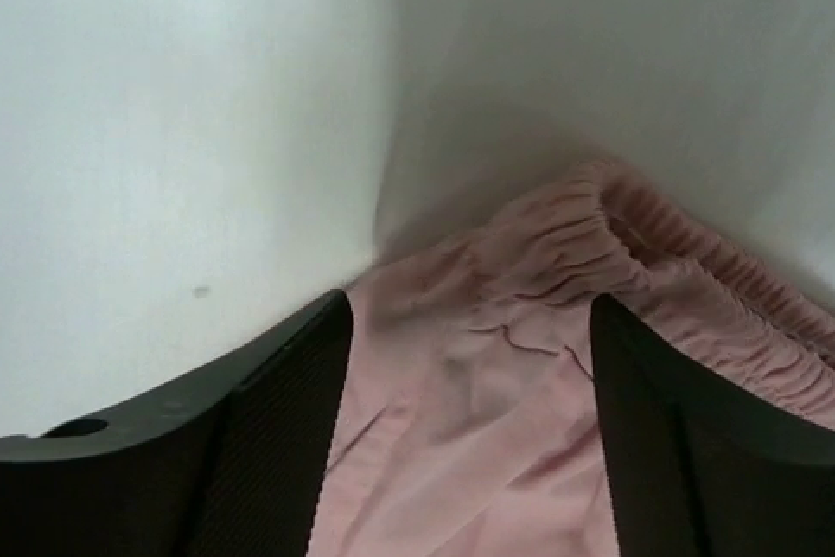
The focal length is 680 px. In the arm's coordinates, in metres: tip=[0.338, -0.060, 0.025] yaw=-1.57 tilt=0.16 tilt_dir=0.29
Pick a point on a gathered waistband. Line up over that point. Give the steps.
Gathered waistband: pixel (704, 265)
Spot straight below the gripper: (469, 296)
Error right in the image ≈ 0.053 m
Error up in the image ≈ 0.006 m
Image right, in the arm's axes = (cos(yaw), sin(yaw)) = (cos(-1.57), sin(-1.57)) = (0.001, -1.000)
Image up, in the arm's axes = (-sin(yaw), cos(yaw)) = (1.000, 0.001)
Move = error right × image right + error up × image up = 0.053 × (0.001, -1.000) + 0.006 × (1.000, 0.001) = (0.006, -0.053) m
Goal = tip + move = (0.338, -0.060) + (0.006, -0.053) = (0.344, -0.113) m
Length of the move = √(0.006² + (-0.053)²) = 0.053 m
Lined up already (within 0.02 m)? 0.053 ≥ 0.02, so no
